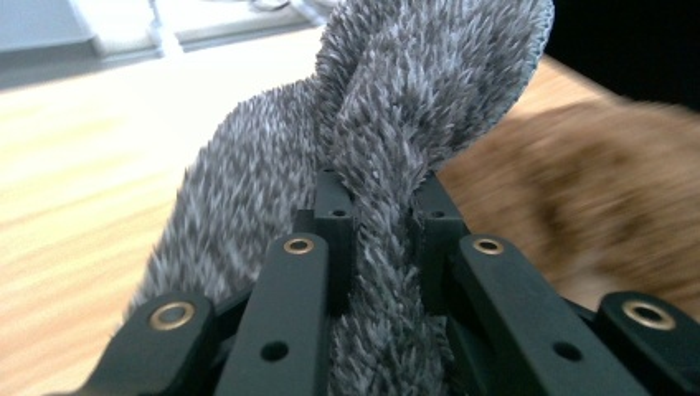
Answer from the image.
### What depth does the camera see the spot at 382,162 at?
[a] 0.093 metres
[b] 0.204 metres
[a] 0.093 metres

### More than 0.4 metres between the camera and the spot at 40,306?
[a] Yes
[b] No
[b] No

### How far back from the lens is the spot at 20,48?
[a] 0.282 metres
[b] 0.609 metres
[c] 1.315 metres
[c] 1.315 metres

### How far would I have to move to get from the spot at 466,55 to the spot at 382,162 in a straight line?
[a] 0.038 metres
[b] 0.020 metres
[a] 0.038 metres

### Taking depth into account, what's the distance between the spot at 20,48 and the spot at 104,334?
[a] 6.727 metres
[b] 0.831 metres
[c] 3.351 metres
[d] 1.669 metres
[d] 1.669 metres

